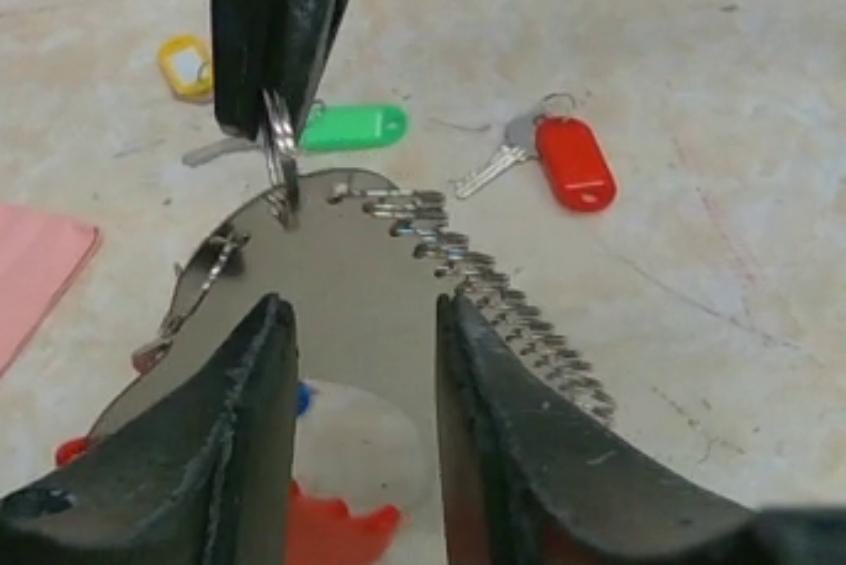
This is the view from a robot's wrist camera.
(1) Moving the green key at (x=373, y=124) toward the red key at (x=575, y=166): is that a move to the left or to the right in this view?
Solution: right
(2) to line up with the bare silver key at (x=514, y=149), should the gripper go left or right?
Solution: right
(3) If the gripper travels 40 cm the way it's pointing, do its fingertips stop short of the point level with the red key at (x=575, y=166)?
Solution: no
